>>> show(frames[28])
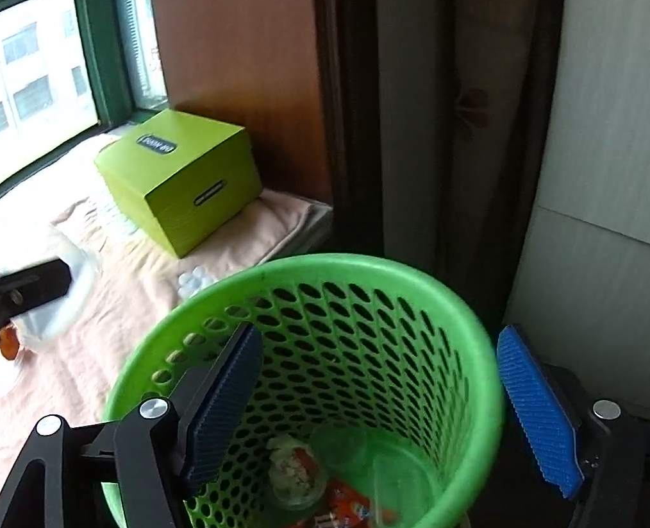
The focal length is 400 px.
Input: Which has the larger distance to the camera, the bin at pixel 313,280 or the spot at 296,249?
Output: the spot at 296,249
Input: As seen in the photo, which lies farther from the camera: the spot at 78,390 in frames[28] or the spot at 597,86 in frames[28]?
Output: the spot at 597,86 in frames[28]
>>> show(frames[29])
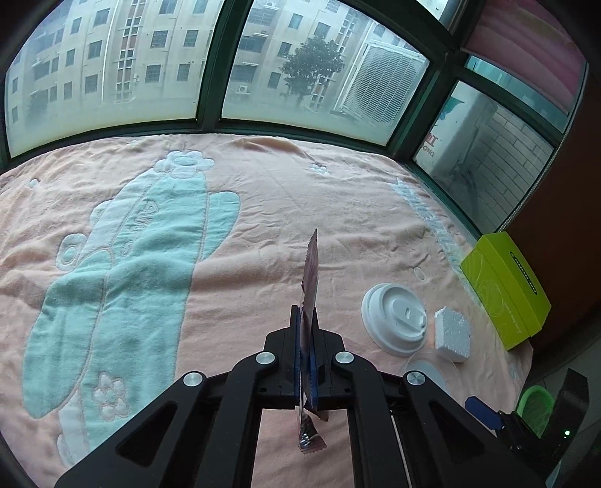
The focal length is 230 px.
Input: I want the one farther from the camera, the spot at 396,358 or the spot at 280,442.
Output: the spot at 396,358
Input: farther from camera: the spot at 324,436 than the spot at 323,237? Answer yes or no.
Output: no
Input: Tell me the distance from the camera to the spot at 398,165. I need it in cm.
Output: 62.6 centimeters
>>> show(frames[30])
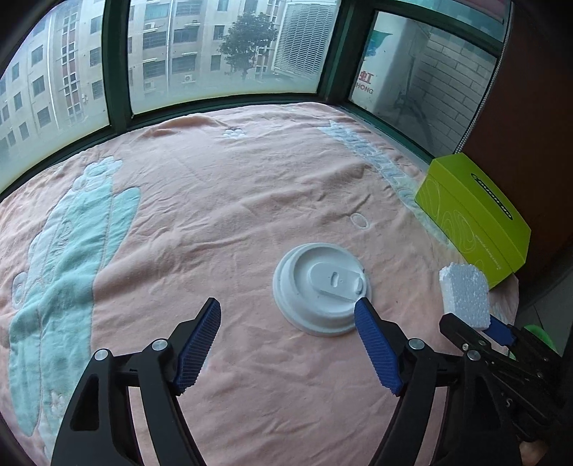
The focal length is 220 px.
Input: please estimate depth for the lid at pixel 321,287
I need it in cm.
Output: 17.9 centimeters
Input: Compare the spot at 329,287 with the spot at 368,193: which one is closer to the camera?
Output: the spot at 329,287
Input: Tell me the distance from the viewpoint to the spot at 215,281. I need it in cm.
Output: 18.6 centimeters
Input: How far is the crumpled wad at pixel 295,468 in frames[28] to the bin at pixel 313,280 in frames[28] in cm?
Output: 19.3 centimeters
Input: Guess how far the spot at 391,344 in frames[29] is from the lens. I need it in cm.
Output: 21.1 centimeters
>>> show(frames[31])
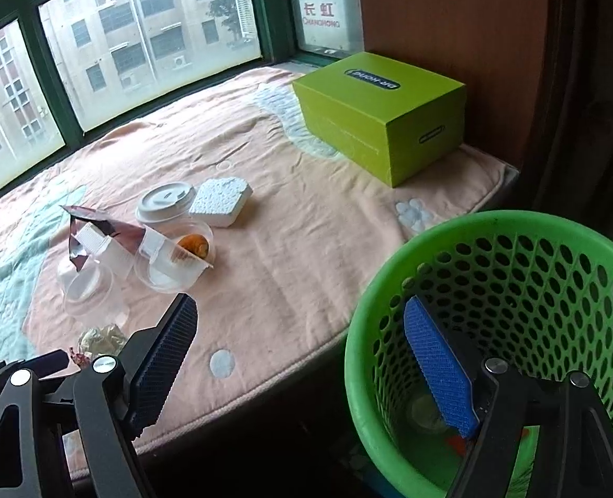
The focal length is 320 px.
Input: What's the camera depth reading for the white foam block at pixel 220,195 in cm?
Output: 35.7 centimeters
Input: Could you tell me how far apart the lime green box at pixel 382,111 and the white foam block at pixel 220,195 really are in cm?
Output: 20.3 centimeters
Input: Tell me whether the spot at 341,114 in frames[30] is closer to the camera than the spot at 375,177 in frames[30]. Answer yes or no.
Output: no
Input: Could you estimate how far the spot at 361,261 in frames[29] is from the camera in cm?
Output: 29.5 centimeters
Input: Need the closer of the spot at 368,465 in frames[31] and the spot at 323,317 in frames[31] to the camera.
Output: the spot at 323,317 in frames[31]
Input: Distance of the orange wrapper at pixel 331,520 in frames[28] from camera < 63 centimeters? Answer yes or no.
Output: yes
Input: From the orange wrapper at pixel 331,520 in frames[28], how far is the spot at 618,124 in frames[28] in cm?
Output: 56.5 centimeters
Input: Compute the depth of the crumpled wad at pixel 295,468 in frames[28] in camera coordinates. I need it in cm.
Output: 35.9 centimeters
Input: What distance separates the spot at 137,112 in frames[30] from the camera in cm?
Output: 34.8 centimeters
